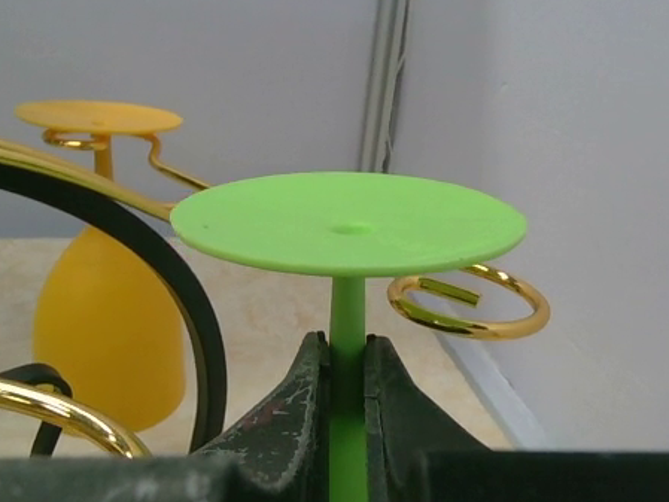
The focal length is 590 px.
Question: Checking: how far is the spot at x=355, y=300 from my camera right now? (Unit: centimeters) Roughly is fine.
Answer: The camera is 12cm from the spot at x=355, y=300.

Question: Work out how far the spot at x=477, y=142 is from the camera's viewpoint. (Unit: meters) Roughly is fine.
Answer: Estimated at 0.59m.

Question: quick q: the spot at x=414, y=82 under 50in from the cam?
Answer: Yes

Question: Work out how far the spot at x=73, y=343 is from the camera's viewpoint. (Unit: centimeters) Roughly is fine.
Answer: Looks like 31cm.

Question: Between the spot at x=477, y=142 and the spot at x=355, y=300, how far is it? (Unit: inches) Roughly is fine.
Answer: The distance is about 20in.

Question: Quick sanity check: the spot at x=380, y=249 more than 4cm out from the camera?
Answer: Yes

